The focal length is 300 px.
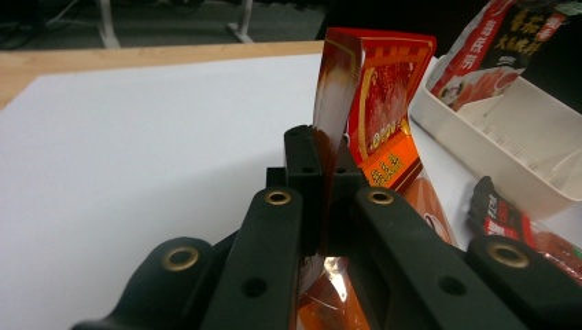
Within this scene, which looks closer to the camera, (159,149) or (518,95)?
(159,149)

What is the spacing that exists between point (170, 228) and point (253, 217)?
0.575ft

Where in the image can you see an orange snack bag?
(376,90)

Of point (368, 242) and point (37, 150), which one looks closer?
point (368, 242)

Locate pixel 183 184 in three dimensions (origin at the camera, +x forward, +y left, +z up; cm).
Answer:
(25.1, 9.1, -1.6)

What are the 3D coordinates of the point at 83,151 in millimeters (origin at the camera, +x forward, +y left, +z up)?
(244, 172, 11)

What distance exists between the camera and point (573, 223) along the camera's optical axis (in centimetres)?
38.1

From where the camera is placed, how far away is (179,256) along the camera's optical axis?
0.197 ft

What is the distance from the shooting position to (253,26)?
6.787 feet

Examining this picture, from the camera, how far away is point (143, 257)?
0.201 metres

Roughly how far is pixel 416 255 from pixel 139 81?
35.0 centimetres

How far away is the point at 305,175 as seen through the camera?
85mm

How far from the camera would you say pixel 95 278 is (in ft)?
0.603

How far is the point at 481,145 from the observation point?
14.35 inches

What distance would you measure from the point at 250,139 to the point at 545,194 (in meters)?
0.327

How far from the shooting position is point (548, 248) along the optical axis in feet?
0.992

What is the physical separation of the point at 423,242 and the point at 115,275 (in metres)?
0.196

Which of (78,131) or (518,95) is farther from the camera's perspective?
(518,95)
